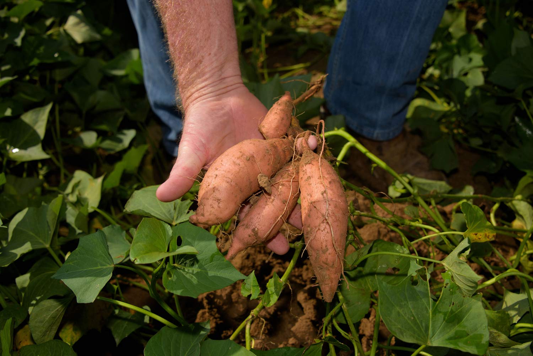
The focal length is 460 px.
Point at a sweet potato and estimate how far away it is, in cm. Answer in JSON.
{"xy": [323, 220], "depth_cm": 46.5}
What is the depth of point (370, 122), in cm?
75.6
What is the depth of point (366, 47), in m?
0.69
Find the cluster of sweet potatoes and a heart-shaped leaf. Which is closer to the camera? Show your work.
Cluster of sweet potatoes: at (279, 192), depth ≈ 50.9 cm
Heart-shaped leaf: at (87, 267), depth ≈ 42.8 cm
Depths: 42.8 < 50.9
Answer: heart-shaped leaf
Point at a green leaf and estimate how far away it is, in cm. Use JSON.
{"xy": [198, 265], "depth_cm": 42.9}
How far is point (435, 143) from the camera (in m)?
0.74
